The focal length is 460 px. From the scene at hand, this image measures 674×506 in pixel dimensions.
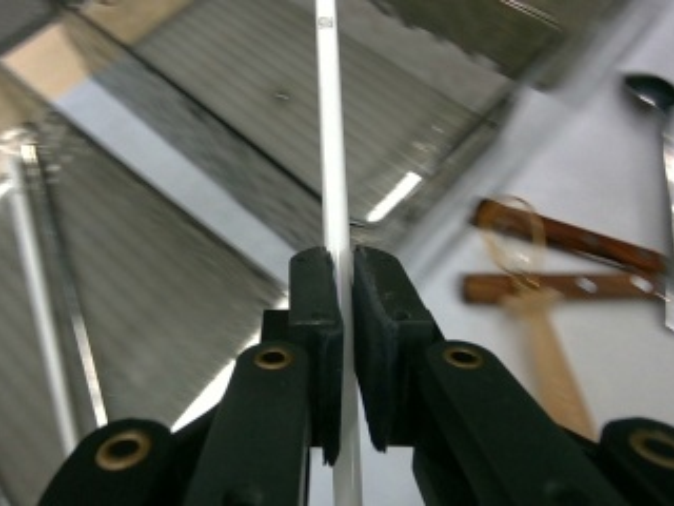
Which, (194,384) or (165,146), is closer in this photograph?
(194,384)

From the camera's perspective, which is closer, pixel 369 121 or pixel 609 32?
pixel 369 121

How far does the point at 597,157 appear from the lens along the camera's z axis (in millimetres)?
291

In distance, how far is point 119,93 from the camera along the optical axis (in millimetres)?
288

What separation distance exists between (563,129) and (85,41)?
0.298 metres

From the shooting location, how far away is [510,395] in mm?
63

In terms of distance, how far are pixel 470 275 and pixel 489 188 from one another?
6.4 cm

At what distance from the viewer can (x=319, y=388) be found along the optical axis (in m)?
0.076

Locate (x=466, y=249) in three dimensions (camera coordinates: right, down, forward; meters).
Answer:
(0.072, -0.002, 0.262)

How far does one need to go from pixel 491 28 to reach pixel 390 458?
226 millimetres

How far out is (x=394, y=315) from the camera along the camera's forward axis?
0.257ft

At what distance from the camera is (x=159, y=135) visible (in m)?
0.292

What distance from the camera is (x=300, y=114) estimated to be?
0.300 metres

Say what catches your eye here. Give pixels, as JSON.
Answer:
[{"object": "stick", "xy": [331, 159]}]

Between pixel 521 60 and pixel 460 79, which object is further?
pixel 460 79

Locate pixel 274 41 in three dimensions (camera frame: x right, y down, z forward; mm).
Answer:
(-46, -154, 330)

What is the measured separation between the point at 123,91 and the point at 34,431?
0.657ft

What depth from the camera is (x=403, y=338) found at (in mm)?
75
